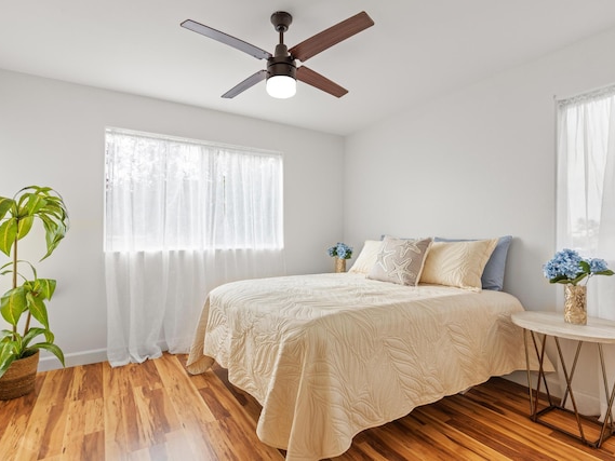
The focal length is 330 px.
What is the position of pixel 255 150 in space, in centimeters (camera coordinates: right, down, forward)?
(-62, -94, 391)

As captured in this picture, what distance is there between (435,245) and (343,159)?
2.12 meters

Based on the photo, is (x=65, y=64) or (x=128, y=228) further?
(x=128, y=228)

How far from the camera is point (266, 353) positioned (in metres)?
1.86

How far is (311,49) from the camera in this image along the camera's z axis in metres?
1.92

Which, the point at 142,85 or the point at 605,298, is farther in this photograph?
the point at 142,85

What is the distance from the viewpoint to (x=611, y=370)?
217 centimetres

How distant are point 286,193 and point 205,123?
4.10 ft

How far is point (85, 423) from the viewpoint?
2015 millimetres

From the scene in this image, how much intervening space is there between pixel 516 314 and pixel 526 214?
86 cm

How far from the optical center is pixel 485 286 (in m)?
2.69

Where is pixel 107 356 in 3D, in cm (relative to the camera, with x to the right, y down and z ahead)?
(-184, 116, 300)

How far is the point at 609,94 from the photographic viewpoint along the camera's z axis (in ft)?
7.53

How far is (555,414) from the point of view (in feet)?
7.43

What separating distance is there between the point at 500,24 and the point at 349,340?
2.21 metres

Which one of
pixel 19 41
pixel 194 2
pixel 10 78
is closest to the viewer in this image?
pixel 194 2

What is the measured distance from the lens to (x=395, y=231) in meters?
3.86

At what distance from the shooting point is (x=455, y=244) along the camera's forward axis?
288 centimetres

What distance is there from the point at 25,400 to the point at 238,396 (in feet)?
4.94

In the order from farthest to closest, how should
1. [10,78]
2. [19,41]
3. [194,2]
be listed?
[10,78], [19,41], [194,2]

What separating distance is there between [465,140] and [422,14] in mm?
1410

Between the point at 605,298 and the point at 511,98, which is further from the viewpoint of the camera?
the point at 511,98

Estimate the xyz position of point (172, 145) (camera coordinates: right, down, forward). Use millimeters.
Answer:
(-1400, -882, 3396)
